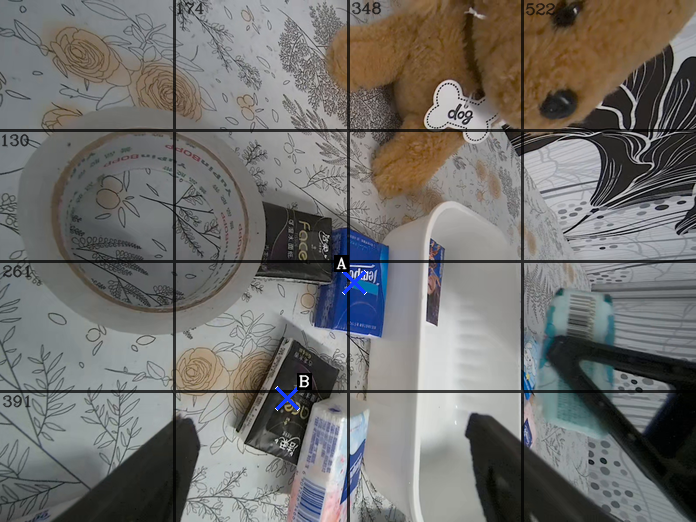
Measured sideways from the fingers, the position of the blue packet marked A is two centimetres to the right.
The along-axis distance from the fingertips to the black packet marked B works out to seven centimetres.
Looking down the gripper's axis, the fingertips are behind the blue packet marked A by thirteen centimetres.
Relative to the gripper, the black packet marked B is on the left.
